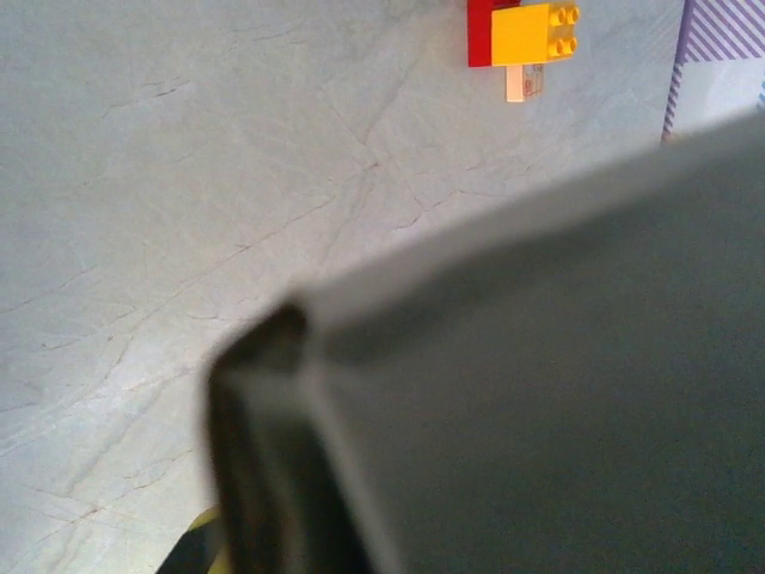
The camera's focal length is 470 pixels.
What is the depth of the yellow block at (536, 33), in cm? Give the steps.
Physical size ≈ 4.9 cm
Edges: (492, 37), (574, 31)
Size in the image = √((574 − 492)² + (37 − 31)²) = 82 px
Distance = focal length × physical size / size in the image = 470 × 4.9 / 82 = 28.1 cm
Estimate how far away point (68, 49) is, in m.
0.172
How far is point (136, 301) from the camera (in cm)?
21.4
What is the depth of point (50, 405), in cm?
20.1
